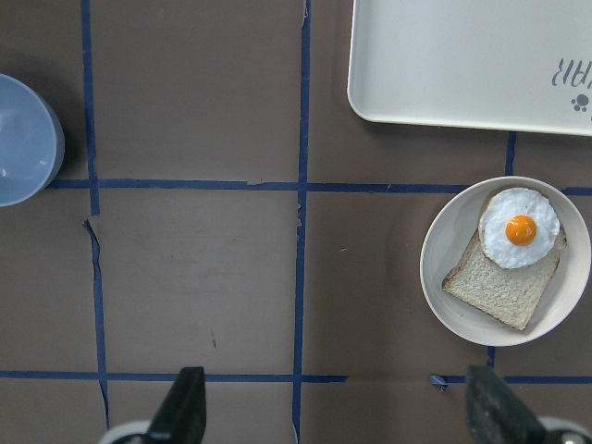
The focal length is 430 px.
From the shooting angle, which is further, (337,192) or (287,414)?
(287,414)

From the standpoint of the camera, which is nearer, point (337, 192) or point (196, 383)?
point (196, 383)

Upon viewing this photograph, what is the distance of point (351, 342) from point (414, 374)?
0.294 feet

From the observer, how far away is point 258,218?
1.643ft

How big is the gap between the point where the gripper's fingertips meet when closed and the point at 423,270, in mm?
346

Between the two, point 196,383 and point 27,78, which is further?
point 27,78

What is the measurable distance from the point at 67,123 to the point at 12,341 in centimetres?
27.2

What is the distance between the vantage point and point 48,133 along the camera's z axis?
0.472m

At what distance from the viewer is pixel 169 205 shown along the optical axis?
0.496m

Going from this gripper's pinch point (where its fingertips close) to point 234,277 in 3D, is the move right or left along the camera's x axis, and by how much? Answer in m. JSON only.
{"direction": "left", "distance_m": 0.089}

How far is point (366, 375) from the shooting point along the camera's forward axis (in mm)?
532

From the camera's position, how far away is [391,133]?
489 mm

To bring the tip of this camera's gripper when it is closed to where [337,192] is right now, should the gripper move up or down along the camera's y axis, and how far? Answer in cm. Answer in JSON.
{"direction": "up", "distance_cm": 9.3}

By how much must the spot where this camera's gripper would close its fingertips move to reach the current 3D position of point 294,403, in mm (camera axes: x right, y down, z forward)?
(-17, 168, 376)

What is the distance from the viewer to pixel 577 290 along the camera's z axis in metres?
0.495

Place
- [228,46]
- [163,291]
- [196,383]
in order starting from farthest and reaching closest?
[163,291]
[228,46]
[196,383]

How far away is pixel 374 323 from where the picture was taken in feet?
1.714

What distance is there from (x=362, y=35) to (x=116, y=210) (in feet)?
1.117

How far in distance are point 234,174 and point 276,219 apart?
2.79 inches

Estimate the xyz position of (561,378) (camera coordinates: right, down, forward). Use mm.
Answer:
(332, 196, 539)

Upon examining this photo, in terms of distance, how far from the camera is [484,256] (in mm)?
494

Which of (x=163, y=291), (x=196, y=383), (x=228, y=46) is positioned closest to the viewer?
(x=196, y=383)

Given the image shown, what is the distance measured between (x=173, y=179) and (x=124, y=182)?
0.184 feet

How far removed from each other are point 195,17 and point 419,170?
30.2cm

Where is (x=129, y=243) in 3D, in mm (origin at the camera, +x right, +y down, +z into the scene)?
(-197, 23, 502)

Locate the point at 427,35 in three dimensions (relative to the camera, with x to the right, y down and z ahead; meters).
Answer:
(0.143, -0.208, 0.473)

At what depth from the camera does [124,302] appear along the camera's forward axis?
1.680ft
